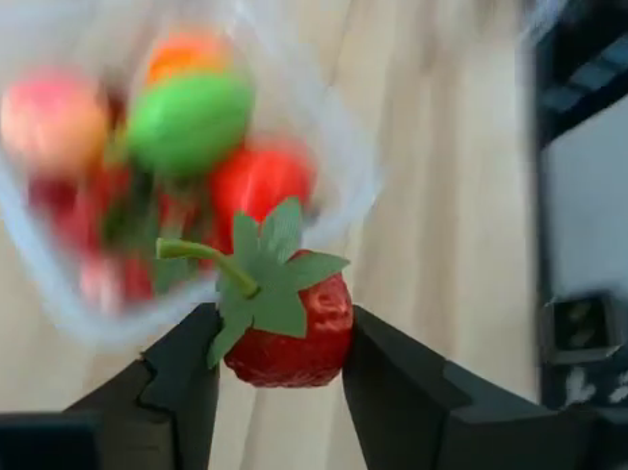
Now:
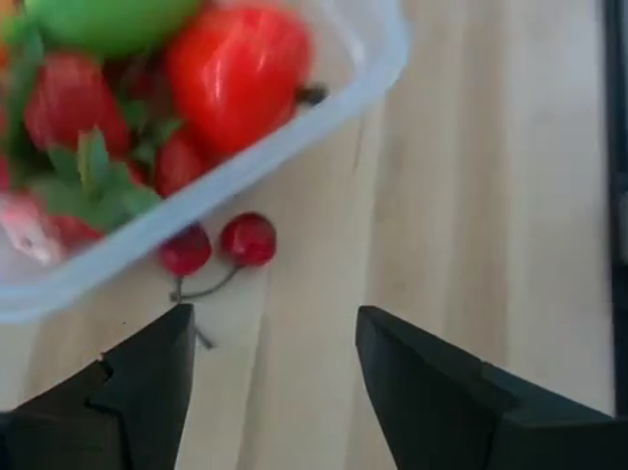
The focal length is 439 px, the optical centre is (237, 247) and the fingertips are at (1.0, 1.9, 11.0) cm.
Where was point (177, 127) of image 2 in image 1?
[213, 224]
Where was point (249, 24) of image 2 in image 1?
[270, 166]
